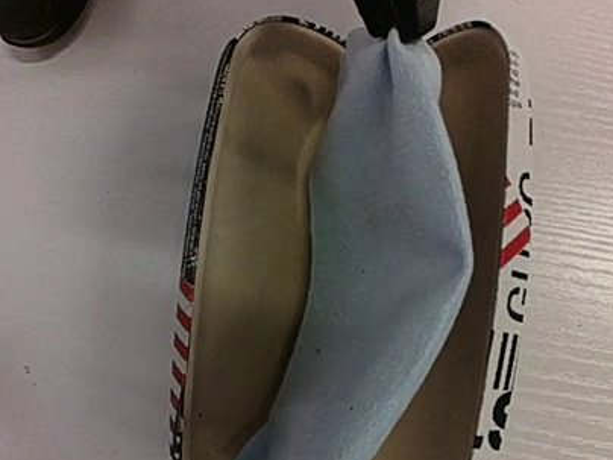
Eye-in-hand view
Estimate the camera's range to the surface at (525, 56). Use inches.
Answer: 6.9 in
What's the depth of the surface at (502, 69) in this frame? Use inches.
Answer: 5.0 in
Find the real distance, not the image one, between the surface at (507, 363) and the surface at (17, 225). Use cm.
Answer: 22.6 cm
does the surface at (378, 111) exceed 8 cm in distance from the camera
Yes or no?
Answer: yes
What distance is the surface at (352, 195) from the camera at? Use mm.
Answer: 132 mm
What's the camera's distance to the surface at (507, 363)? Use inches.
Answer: 4.6 in
